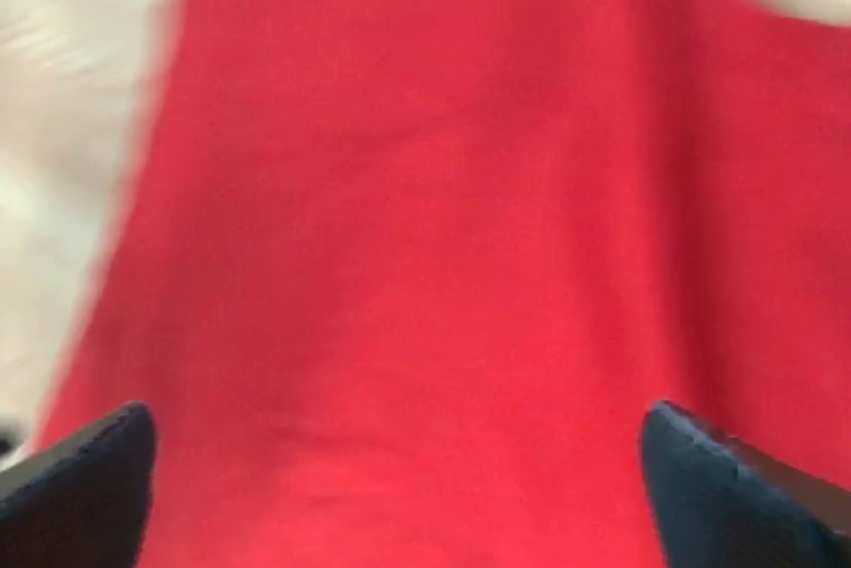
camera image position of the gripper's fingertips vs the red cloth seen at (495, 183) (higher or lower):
lower
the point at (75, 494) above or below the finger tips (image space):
below
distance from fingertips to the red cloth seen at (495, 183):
0.236 m
